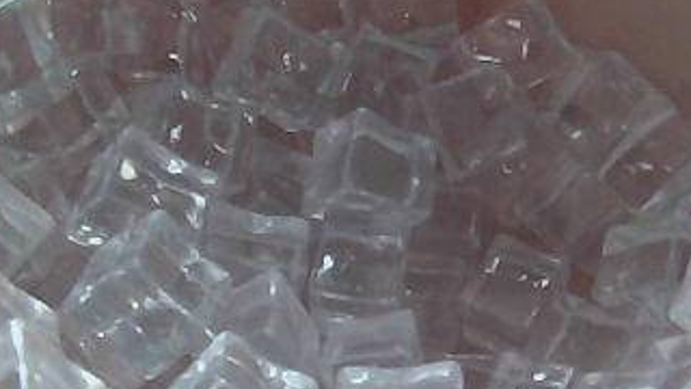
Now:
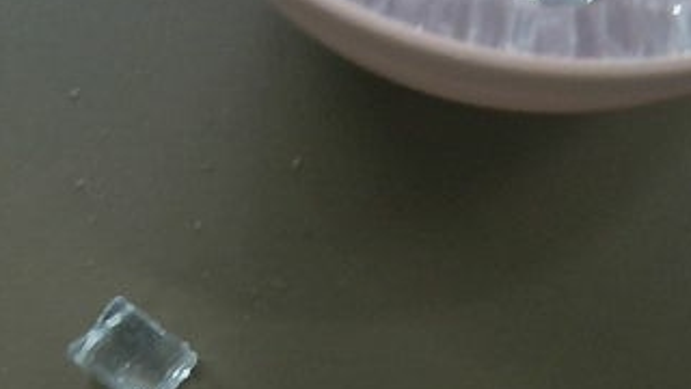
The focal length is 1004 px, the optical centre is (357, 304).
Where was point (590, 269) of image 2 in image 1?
out of view
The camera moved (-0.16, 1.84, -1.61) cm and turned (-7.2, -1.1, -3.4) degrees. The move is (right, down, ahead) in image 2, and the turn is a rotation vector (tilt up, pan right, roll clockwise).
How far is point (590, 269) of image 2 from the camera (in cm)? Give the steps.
Same point in image 1: out of view, so can't triangulate
Depth by eye ~ 27.1 cm
